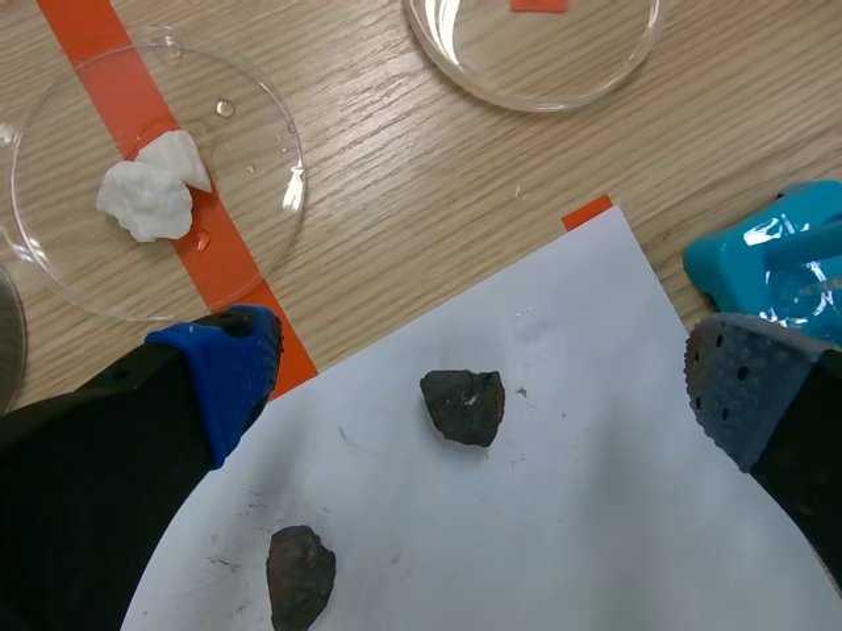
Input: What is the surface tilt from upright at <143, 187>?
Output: approximately 78 deg
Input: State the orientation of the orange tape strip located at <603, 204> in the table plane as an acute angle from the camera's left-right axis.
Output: approximately 27 deg
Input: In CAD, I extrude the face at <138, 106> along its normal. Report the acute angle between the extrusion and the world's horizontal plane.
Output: approximately 90 deg
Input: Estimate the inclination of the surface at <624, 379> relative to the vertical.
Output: approximately 89 deg
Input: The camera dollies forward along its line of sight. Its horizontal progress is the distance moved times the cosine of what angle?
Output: approximately 83 deg
